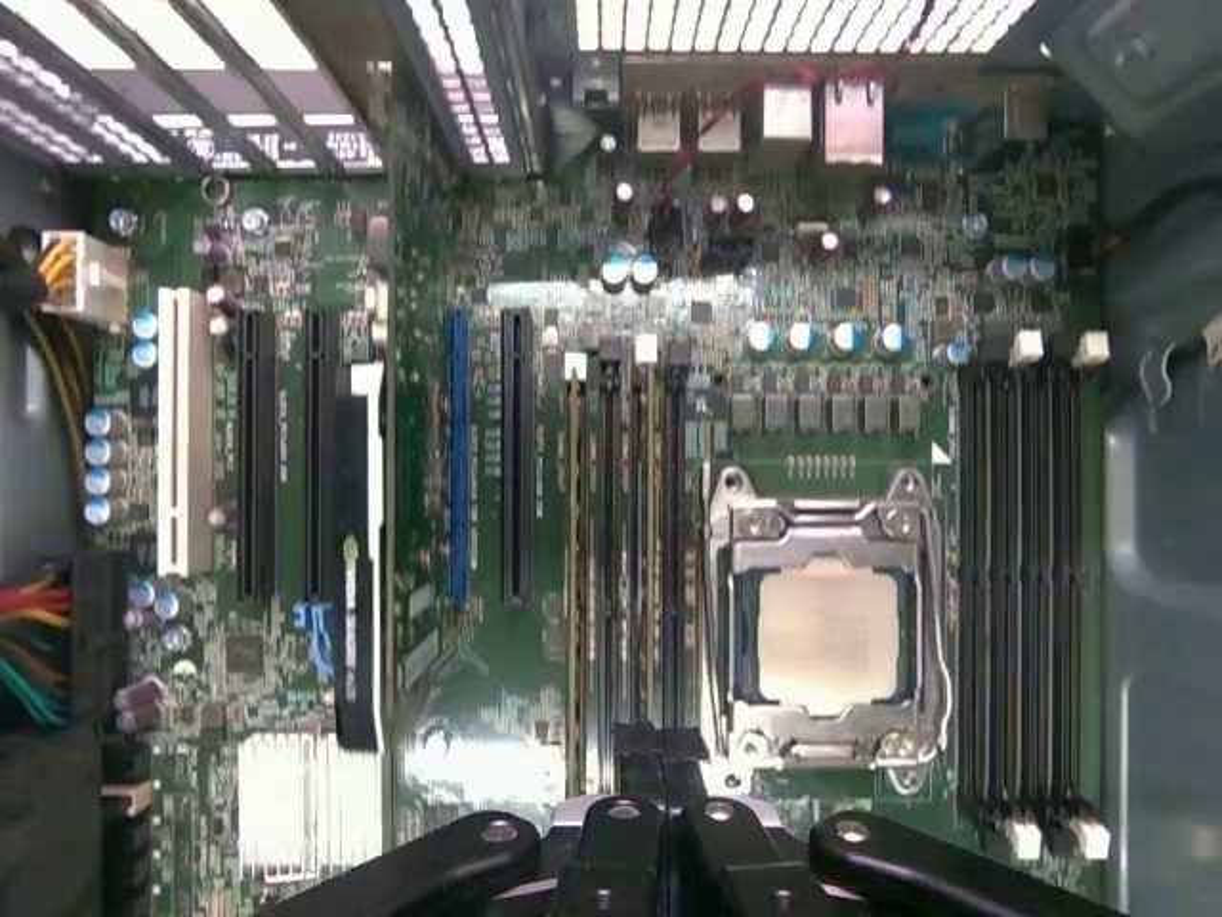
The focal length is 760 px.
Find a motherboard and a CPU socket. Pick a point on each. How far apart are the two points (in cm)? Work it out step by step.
Motherboard: at (506, 472), depth ≈ 23.3 cm
CPU socket: at (825, 635), depth ≈ 23.2 cm
Offset across the image ≈ 11.0 cm
Depth offset = 23.3 - 23.2 = 0.1 cm
Total distance = sqrt(offset across the image^2 + depth offset^2) = sqrt(11.0^2 + 0.1^2) = 11.0 cm
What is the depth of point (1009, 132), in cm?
21.5
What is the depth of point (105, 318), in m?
0.23
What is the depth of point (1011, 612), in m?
0.24
